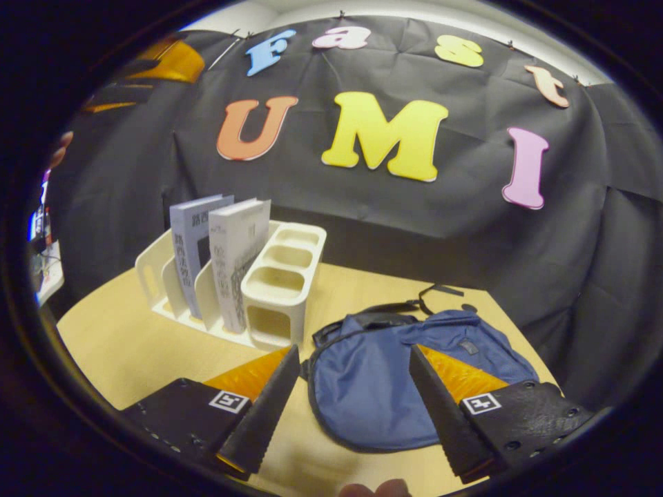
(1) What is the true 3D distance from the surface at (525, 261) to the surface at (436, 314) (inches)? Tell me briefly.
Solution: Straight line: 17.6 inches.
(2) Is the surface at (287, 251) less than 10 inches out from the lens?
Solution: Nope.
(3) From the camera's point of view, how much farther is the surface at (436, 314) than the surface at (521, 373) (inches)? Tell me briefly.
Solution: Estimated 8.6 inches.
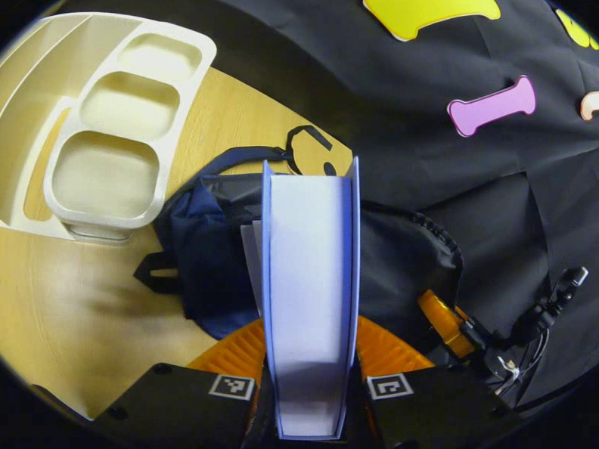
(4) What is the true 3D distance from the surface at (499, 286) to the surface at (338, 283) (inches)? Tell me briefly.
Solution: Straight line: 39.7 inches.
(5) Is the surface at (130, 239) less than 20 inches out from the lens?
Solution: Yep.
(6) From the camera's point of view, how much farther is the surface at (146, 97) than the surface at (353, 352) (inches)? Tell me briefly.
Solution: Estimated 2.2 inches.
